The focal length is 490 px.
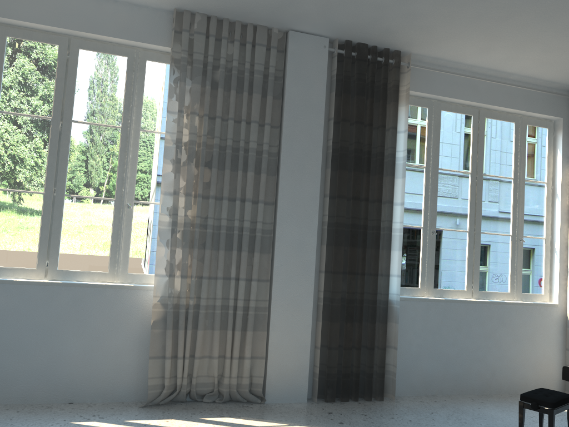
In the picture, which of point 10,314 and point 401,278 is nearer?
point 10,314

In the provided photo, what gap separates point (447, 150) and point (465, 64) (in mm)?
855

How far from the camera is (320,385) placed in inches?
172

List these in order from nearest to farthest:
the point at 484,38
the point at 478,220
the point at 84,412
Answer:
the point at 84,412 → the point at 484,38 → the point at 478,220

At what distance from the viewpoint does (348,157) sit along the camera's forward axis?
443 cm

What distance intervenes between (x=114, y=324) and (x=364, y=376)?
222 cm

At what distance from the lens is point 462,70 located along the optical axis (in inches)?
197

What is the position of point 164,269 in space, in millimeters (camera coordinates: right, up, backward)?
(-968, -401, -3982)

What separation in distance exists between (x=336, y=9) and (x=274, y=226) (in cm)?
184

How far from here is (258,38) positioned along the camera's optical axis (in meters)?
4.29

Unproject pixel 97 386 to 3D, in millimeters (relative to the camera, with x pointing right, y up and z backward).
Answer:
(-1463, -1305, -3854)

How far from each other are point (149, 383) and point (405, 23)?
3.57 metres

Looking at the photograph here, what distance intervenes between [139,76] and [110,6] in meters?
0.58

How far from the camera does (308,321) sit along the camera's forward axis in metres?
4.25

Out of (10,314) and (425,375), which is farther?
(425,375)

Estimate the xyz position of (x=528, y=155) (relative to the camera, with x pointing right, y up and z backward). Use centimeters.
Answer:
(263, 69, -531)

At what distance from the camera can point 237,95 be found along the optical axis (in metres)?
4.27

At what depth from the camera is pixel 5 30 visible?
153 inches

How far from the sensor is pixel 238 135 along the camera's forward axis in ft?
13.9

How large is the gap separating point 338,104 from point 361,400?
8.79 ft

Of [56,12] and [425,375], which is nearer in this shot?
[56,12]

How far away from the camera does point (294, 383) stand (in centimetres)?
419

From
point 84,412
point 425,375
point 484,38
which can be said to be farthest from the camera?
point 425,375
